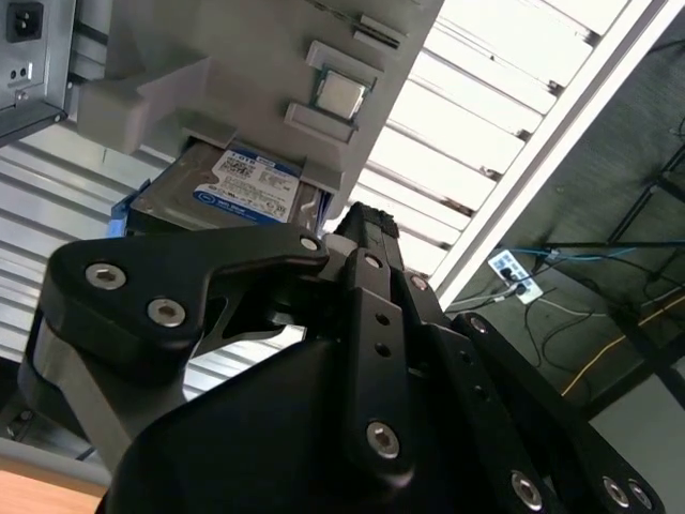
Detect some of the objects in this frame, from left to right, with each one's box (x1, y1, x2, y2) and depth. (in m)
metal power supply unit: [0, 0, 76, 147], 0.298 m
metal power supply unit: [110, 140, 331, 237], 0.270 m
white power strip: [488, 251, 544, 304], 1.397 m

